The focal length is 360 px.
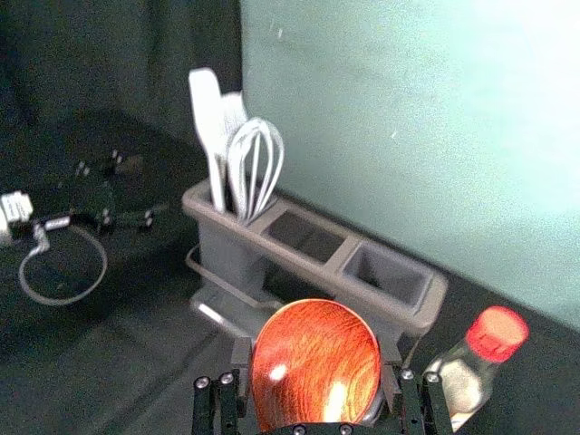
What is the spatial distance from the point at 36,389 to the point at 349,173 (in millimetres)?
731

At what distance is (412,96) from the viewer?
71.8cm

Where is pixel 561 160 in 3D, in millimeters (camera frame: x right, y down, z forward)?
(485, -103, 631)

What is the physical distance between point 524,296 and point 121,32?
3.446ft

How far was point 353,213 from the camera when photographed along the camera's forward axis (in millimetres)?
944

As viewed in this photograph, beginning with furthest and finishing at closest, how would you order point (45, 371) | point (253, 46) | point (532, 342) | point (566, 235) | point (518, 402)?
point (253, 46)
point (566, 235)
point (532, 342)
point (518, 402)
point (45, 371)

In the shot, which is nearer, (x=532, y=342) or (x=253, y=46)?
(x=532, y=342)

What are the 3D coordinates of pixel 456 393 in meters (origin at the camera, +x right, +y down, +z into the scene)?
(0.129, 0.136, 0.275)

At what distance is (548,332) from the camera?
0.454m

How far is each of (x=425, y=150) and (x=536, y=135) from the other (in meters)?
0.198

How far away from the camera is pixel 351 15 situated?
708 millimetres

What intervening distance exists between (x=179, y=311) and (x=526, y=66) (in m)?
0.664

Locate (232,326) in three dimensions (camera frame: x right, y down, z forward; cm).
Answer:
(-6.3, 11.9, 39.3)

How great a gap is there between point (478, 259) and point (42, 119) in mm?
993

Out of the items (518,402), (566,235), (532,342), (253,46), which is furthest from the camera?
(253,46)

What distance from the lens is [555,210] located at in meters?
0.675

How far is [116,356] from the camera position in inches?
14.55

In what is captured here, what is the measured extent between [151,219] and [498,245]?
2.343 ft

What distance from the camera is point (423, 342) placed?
42.4cm

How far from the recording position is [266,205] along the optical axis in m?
0.332

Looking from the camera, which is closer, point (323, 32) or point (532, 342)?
point (532, 342)

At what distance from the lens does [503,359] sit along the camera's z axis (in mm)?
243

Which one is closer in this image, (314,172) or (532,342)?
(532,342)
